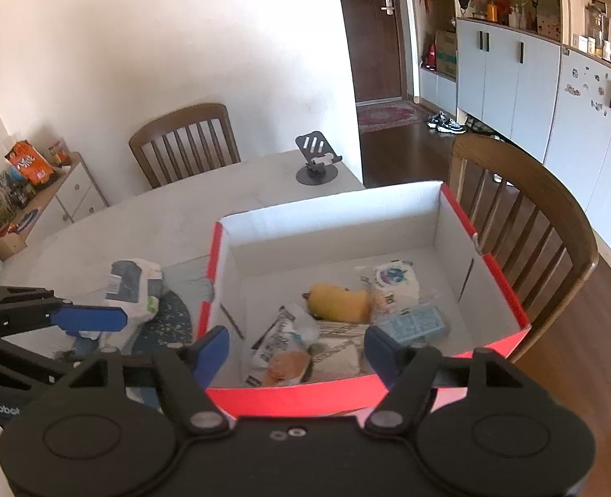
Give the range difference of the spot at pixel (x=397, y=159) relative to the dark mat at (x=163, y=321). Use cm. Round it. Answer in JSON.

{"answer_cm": 163}

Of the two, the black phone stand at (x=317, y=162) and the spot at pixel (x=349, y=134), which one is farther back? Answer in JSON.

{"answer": "spot at pixel (x=349, y=134)"}

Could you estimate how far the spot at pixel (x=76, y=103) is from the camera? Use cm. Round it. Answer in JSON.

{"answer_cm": 93}

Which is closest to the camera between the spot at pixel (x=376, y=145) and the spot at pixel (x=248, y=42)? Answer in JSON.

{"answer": "spot at pixel (x=248, y=42)"}

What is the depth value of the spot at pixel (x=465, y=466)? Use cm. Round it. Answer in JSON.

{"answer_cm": 4}

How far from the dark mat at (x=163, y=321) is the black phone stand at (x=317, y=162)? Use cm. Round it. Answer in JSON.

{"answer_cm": 37}

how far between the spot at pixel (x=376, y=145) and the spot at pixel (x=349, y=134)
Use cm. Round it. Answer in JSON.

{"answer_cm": 91}

